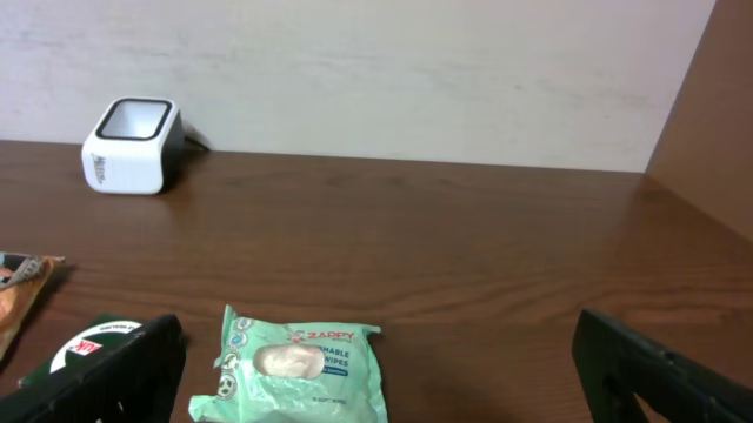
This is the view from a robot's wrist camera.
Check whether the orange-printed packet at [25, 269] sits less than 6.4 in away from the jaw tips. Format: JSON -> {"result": false}
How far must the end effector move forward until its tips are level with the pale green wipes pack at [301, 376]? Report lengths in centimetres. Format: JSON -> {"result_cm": 9.7}
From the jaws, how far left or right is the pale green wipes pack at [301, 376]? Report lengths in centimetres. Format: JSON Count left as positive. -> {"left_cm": 4.4}
